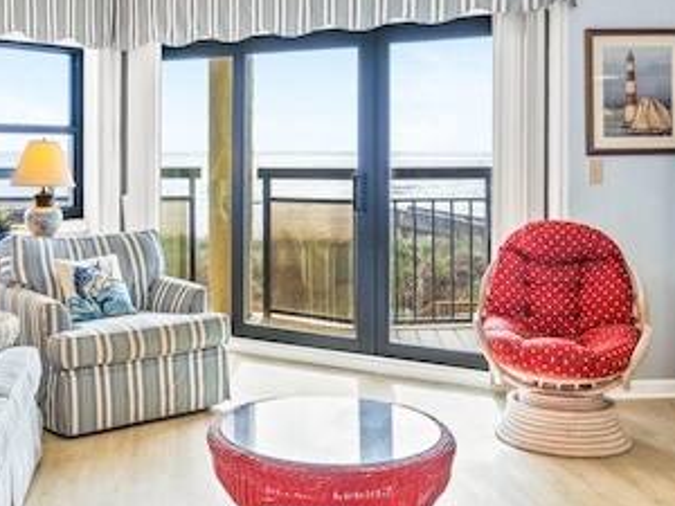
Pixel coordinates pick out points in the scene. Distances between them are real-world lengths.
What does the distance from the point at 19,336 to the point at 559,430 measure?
2463 mm

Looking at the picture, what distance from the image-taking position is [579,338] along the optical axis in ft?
14.3

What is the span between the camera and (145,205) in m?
5.76

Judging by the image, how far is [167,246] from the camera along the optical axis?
596 centimetres

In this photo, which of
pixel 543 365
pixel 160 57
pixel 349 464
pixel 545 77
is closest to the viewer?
pixel 349 464

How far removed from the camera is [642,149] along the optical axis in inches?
190

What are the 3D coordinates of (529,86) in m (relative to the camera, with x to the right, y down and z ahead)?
(1.01, -0.90, 4.81)

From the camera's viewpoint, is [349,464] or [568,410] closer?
[349,464]

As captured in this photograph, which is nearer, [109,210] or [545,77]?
[545,77]

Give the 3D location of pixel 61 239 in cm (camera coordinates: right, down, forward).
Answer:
(-147, -7, 450)

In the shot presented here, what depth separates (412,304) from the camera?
5.43 m

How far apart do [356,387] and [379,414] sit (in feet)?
6.54

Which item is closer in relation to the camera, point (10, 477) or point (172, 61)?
point (10, 477)

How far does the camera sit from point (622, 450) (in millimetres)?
4048

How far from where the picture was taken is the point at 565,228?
450 centimetres

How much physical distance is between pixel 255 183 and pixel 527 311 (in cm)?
202

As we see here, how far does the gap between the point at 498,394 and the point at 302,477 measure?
2652mm

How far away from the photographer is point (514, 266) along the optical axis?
4497mm

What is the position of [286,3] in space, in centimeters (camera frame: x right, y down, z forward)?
(-31, -154, 526)

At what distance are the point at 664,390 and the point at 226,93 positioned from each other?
310 centimetres

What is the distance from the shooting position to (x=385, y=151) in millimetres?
5279

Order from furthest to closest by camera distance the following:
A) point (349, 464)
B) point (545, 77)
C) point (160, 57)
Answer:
point (160, 57), point (545, 77), point (349, 464)

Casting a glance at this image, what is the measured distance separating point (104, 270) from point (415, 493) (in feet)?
7.94
